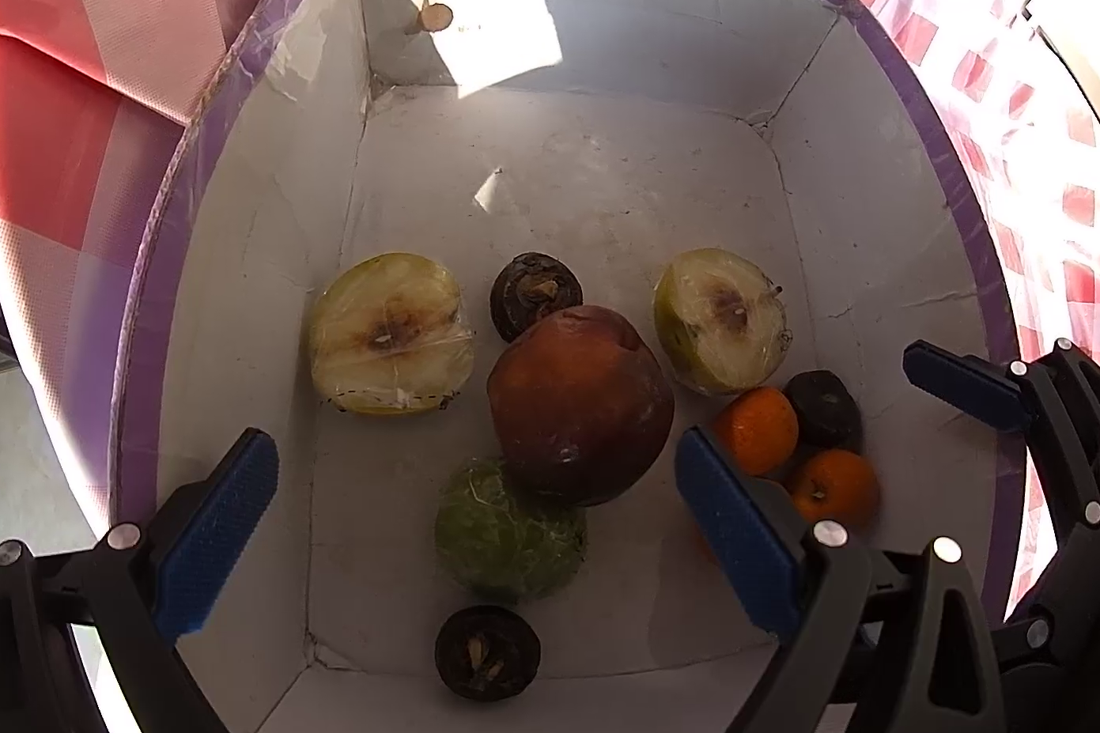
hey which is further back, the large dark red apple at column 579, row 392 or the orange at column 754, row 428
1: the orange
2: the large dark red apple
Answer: 1
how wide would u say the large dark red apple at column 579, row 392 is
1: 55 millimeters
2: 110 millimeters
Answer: 1
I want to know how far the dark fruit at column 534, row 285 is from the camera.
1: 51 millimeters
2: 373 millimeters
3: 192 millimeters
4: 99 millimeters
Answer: 3
